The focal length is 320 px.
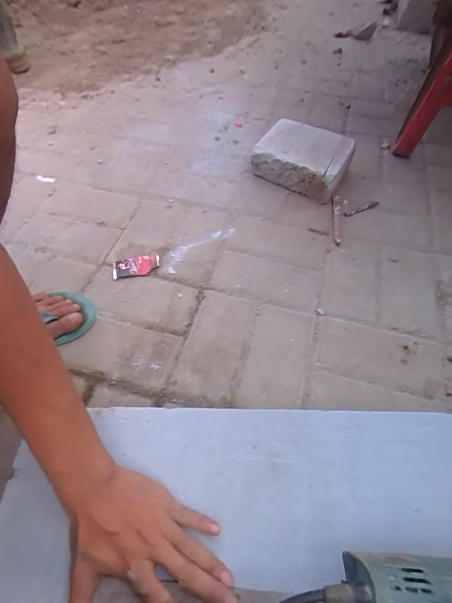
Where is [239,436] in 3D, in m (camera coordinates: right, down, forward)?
(0.016, 0.159, 0.378)

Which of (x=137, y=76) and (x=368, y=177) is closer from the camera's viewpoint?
(x=368, y=177)

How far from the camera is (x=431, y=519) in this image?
0.33m

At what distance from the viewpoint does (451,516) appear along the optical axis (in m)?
0.33

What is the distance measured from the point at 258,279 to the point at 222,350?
157 mm

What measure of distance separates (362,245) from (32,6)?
163.9cm

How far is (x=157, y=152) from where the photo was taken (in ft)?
2.70

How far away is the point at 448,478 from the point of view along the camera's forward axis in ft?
1.16

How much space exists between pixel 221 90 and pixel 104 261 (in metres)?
0.73

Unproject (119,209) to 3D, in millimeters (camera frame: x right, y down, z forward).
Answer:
(-234, -202, 703)

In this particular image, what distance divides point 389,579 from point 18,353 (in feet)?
1.12

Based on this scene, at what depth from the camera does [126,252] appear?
2.095ft

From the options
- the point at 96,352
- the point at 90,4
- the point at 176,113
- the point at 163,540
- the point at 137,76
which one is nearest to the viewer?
the point at 163,540

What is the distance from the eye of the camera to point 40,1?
4.249 feet

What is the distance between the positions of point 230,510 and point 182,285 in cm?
36.8

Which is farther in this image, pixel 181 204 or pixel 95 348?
pixel 181 204

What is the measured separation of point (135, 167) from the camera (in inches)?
30.21

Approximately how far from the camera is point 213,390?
1.589 ft

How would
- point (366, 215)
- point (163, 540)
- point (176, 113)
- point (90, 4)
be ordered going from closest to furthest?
point (163, 540)
point (366, 215)
point (176, 113)
point (90, 4)

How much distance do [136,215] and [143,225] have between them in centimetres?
3.7

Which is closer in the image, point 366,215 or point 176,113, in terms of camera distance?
point 366,215

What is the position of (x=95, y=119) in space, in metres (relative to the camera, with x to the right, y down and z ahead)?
(-0.355, -0.494, 0.872)

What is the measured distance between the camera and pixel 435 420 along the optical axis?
384 millimetres
